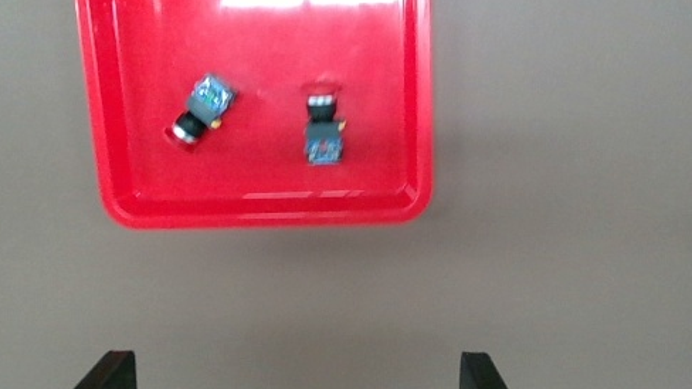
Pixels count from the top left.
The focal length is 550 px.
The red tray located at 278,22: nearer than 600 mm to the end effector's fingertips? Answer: yep
